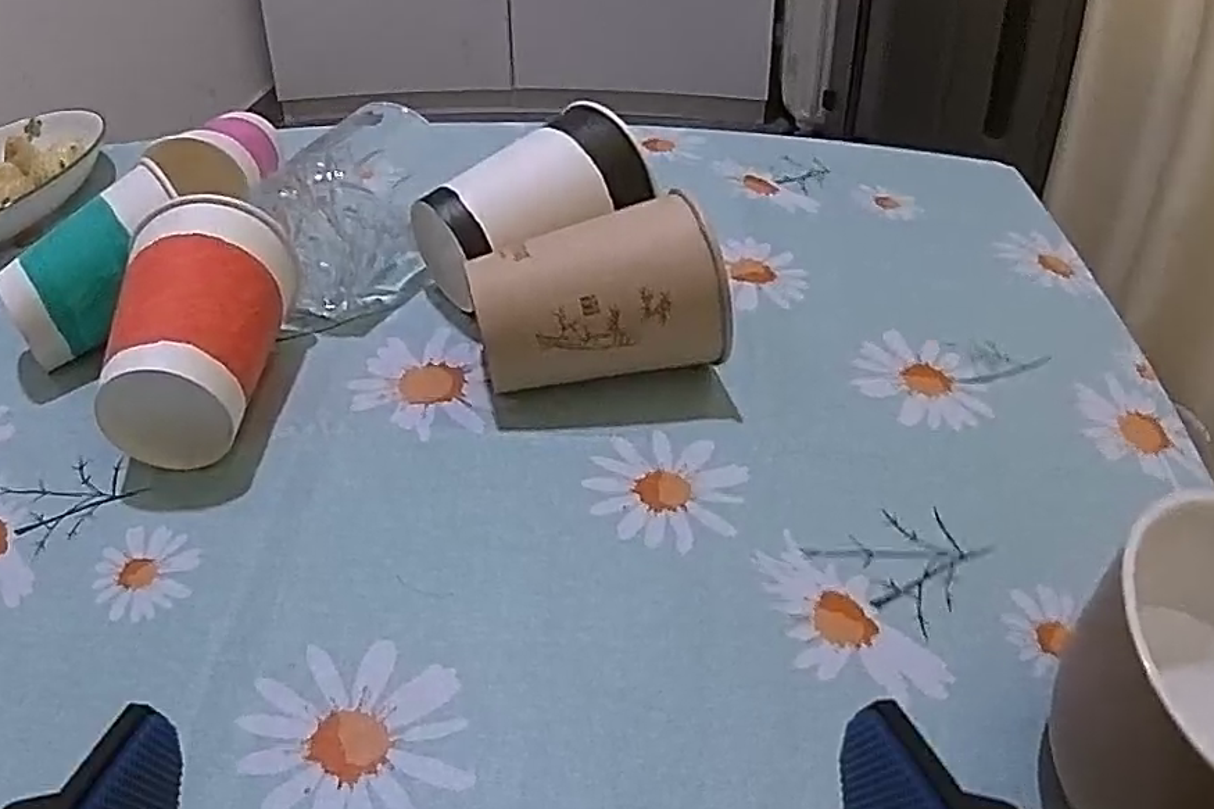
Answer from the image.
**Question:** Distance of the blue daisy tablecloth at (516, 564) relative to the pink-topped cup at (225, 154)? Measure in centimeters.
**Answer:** 24.9

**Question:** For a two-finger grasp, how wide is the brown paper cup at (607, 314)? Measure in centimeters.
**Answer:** 5.7

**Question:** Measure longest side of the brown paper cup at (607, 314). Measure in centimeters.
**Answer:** 8.7

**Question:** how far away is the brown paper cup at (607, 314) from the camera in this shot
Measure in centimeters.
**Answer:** 28.9

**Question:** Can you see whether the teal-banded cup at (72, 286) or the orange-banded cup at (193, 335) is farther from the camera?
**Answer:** teal-banded cup

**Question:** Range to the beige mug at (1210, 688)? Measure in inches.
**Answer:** 7.5

